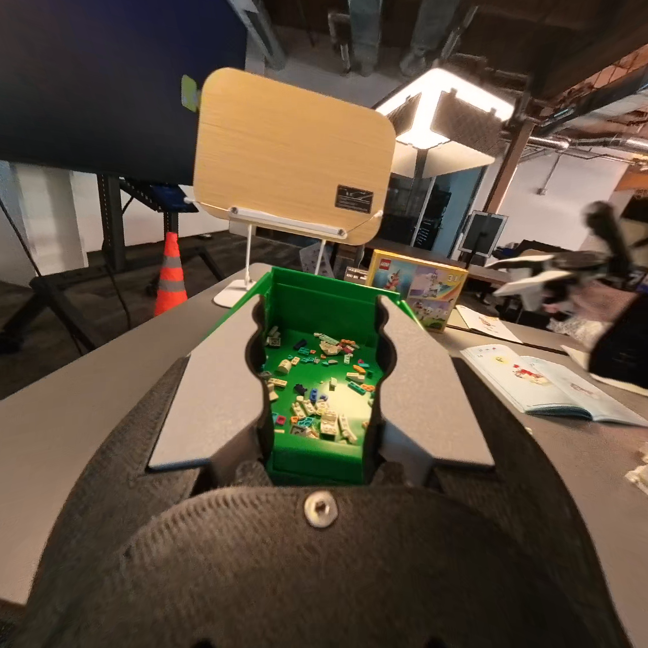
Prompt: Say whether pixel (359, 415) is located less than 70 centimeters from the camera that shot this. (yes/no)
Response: Yes.

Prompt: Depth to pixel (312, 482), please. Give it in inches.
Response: 8.7 inches.

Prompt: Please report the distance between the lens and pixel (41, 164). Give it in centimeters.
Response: 93.3 centimeters.

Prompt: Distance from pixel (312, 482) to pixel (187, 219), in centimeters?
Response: 457.1 centimeters.

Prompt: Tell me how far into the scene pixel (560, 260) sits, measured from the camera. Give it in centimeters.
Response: 45.4 centimeters.

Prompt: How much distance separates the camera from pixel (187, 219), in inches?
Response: 156.9 inches.

